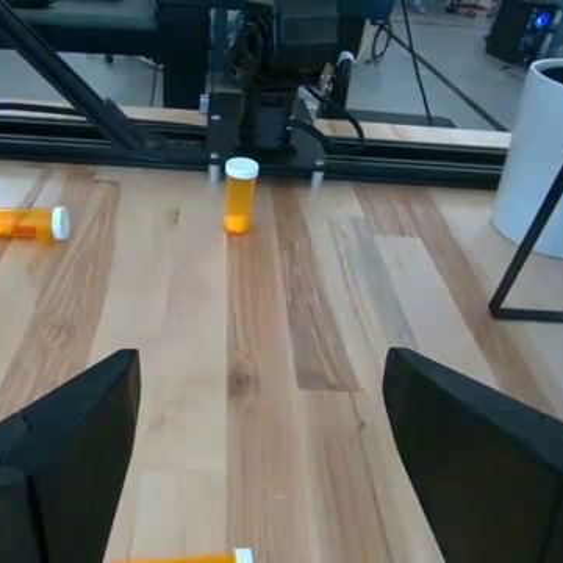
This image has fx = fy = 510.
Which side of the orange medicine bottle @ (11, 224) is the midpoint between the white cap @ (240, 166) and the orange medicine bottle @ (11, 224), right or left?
Right
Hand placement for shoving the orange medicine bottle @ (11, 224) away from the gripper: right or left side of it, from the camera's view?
Right
